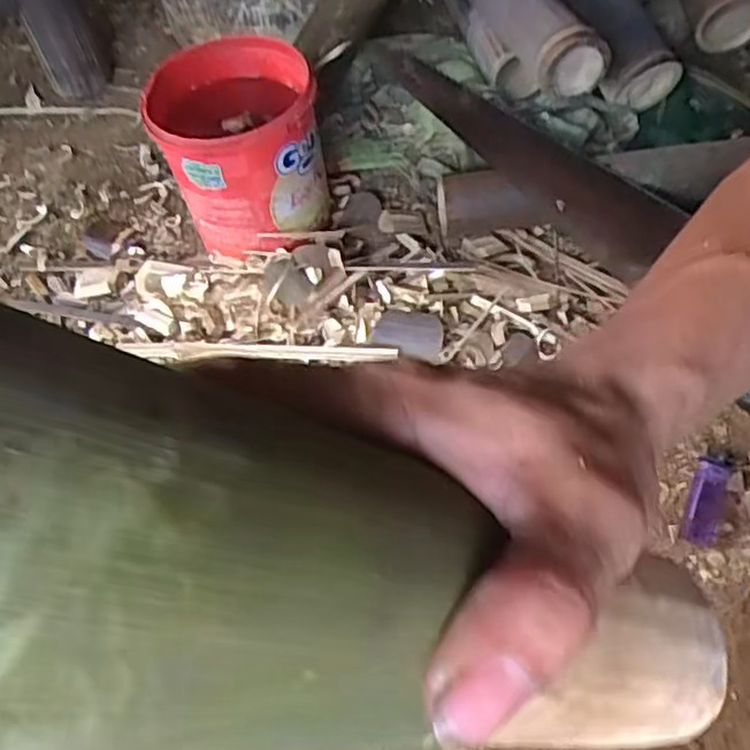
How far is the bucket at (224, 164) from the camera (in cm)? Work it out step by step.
Edge pixels: (236, 35), (236, 259)
Physical span ≈ 19.9 cm
Apparent span = 259 − 35 = 224 px
Focal length ≈ 740 px
Distance from the camera = focal length × physical span ÷ apparent span = 740 × 19.9 ÷ 224 = 65.7 cm
